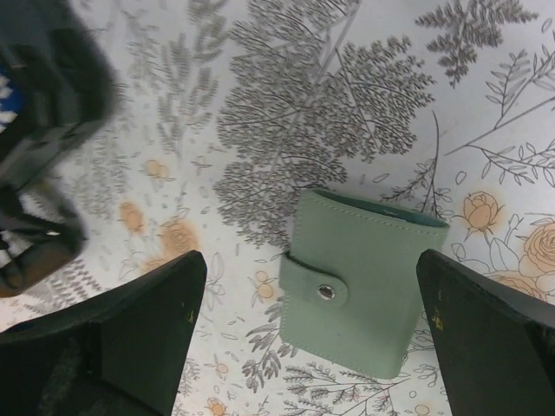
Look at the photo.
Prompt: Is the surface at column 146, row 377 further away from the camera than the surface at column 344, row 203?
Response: nope

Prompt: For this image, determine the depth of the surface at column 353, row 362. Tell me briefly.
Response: Somewhere near 22.2 centimeters.

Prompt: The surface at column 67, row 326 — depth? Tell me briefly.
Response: 7.8 centimeters or so.

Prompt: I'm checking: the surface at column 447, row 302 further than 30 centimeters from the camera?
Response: nope

